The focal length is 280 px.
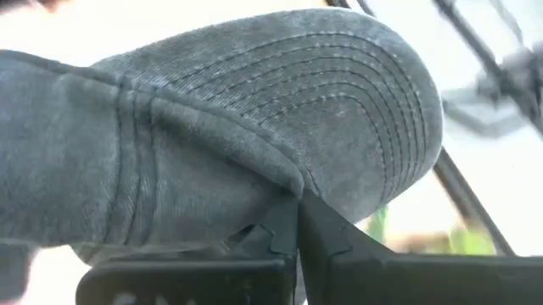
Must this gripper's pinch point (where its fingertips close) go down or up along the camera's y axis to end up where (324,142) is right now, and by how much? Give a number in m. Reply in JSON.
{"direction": "up", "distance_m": 0.023}

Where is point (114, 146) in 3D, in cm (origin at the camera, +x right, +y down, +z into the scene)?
(-5.0, -0.3, 8.8)

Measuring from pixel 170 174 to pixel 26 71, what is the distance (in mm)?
53

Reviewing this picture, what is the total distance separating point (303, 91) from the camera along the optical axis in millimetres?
110

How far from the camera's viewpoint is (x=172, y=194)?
0.092 metres

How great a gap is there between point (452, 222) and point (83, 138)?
374mm

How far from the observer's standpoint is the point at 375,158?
130 mm

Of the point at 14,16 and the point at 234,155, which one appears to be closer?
the point at 234,155

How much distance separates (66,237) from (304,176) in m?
0.083

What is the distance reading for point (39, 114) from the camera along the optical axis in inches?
3.28

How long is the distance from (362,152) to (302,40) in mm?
56

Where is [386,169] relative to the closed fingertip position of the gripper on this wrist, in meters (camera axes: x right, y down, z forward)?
(0.046, -0.011, 0.025)

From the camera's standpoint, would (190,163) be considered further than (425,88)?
No

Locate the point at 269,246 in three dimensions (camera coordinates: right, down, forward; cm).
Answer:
(0.0, 2.1, 6.2)

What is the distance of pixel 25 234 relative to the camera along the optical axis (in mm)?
81

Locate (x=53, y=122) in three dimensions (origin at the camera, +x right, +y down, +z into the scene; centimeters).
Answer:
(-6.7, -1.0, 8.4)

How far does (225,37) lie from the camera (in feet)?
0.329

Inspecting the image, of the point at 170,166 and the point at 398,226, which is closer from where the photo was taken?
the point at 170,166

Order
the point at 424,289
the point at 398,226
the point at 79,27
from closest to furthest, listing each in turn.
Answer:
the point at 424,289 → the point at 398,226 → the point at 79,27

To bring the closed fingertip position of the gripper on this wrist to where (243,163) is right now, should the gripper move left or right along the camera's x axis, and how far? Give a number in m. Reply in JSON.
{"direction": "left", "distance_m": 0.020}

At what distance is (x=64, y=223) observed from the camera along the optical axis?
0.276 ft

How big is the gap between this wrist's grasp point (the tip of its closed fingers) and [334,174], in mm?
23

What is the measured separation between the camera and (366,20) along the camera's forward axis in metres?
0.116

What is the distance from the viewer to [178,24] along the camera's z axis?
1.399 ft

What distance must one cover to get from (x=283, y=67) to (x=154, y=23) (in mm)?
410

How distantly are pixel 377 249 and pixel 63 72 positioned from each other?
0.343 feet

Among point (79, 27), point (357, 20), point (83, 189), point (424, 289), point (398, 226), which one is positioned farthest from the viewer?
point (79, 27)
